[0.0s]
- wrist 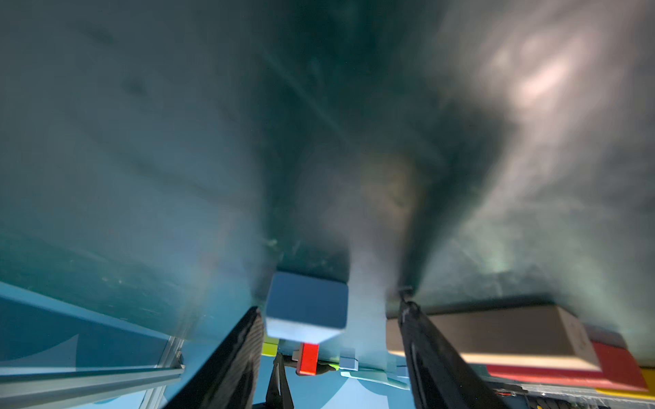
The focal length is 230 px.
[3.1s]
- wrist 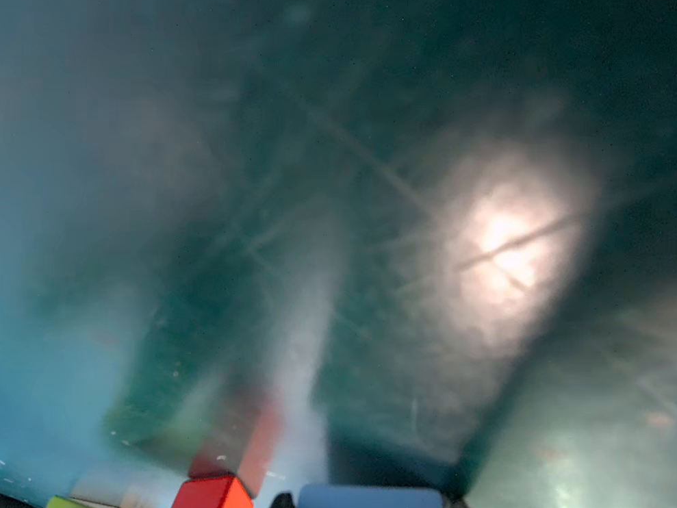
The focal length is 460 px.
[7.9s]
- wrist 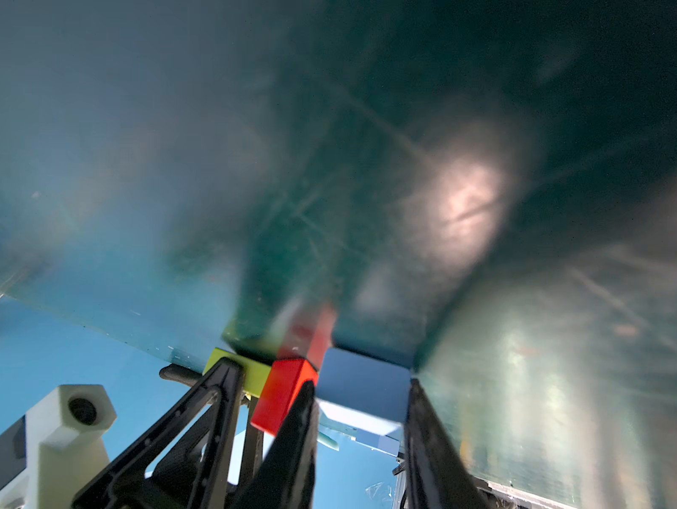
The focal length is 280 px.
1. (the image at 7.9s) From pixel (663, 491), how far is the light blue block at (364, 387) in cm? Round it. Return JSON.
{"value_cm": 13}
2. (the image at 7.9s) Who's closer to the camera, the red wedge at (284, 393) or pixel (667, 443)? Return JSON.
{"value": "pixel (667, 443)"}
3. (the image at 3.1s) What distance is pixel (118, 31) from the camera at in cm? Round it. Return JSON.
{"value_cm": 4}
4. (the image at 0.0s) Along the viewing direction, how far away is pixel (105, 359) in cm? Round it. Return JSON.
{"value_cm": 41}
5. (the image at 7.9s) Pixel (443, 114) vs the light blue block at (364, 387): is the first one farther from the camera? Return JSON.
{"value": false}
